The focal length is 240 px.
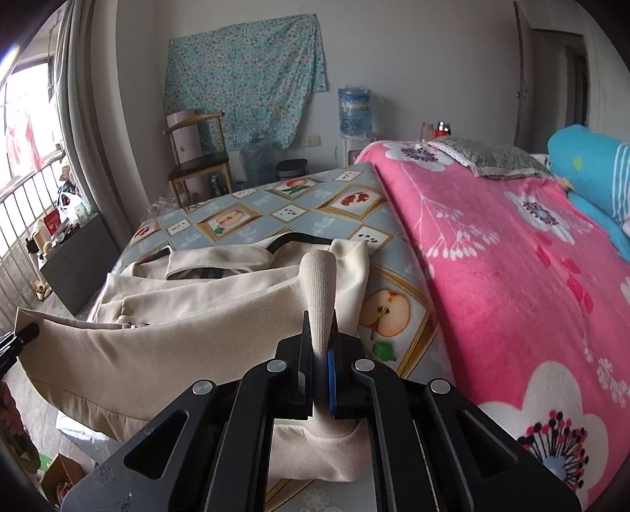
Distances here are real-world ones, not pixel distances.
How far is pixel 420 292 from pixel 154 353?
0.983 feet

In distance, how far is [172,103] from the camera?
1.44 meters

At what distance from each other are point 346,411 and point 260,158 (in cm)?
188.0

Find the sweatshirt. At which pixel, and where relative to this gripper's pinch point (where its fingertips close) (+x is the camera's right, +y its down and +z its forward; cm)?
[177, 331], offset (-11.2, 1.9, 2.7)

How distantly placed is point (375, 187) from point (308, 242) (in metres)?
0.24

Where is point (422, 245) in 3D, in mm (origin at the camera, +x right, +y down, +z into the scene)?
(170, -21, 383)

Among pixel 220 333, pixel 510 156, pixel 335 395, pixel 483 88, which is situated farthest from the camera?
pixel 483 88

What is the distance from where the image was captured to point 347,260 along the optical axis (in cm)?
34.8

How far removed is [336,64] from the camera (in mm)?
1427

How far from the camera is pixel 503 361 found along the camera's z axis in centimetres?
19.0

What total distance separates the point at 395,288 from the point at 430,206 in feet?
0.74

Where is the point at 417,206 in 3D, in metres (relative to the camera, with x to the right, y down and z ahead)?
(0.193, -0.106, 0.455)

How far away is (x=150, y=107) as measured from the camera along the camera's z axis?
1.25 metres

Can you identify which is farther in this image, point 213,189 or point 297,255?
point 213,189

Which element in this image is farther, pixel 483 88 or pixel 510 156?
pixel 483 88

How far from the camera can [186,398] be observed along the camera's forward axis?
5.6cm

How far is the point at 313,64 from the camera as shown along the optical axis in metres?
1.42

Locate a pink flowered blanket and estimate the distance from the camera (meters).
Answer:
(512, 268), 0.285 meters

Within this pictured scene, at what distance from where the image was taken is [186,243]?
1.542 feet
